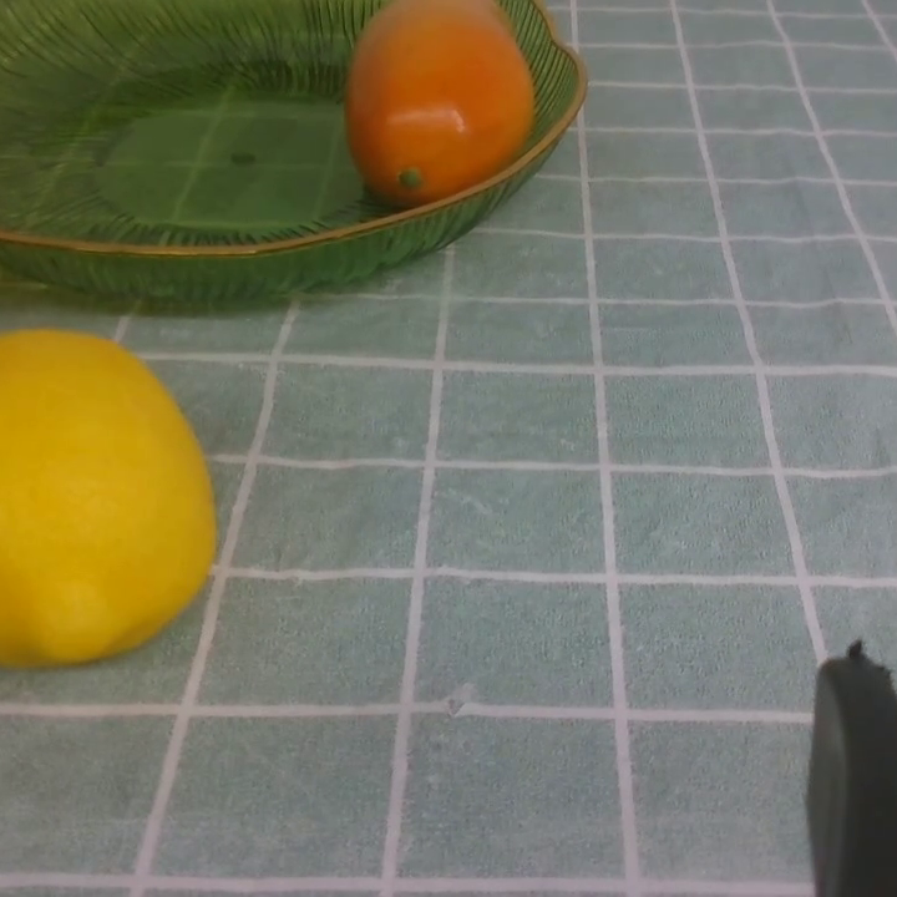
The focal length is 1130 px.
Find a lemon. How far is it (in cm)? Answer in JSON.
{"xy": [47, 481], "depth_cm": 23.1}
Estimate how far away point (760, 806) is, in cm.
23.8
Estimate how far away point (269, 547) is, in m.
0.288
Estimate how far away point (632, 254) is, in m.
0.394
